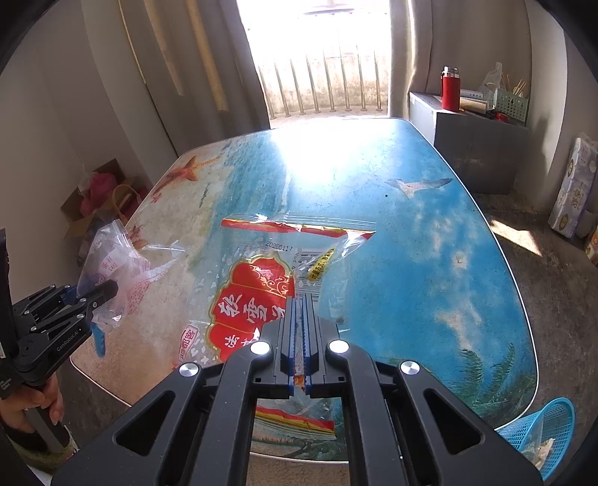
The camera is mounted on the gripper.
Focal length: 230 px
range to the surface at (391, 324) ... 0.169 metres
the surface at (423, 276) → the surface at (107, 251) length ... 0.295 metres
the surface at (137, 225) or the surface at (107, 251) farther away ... the surface at (137, 225)
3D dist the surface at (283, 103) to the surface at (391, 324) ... 2.294 metres
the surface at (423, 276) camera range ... 0.190 metres
